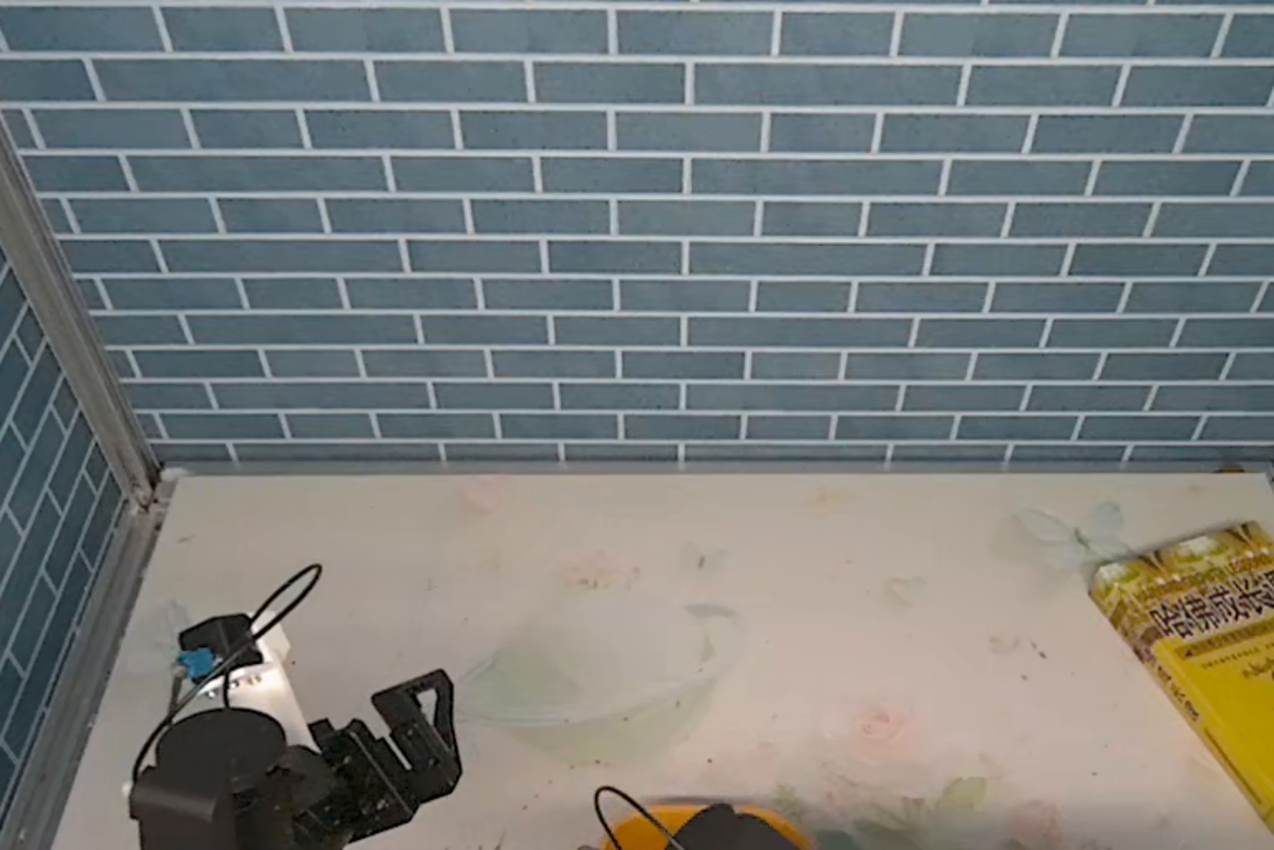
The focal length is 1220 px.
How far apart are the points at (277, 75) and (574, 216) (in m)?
0.257
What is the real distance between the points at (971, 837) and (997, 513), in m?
0.366
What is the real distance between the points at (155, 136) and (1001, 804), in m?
0.874
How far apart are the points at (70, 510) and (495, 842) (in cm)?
53.1
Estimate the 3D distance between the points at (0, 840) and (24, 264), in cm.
49.0
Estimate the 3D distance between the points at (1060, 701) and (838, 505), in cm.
29.5
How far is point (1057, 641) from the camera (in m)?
1.106
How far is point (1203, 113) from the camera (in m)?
0.980
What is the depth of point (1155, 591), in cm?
109.6
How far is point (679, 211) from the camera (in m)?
1.042
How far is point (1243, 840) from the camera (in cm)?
99.6
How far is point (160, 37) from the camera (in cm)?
92.7
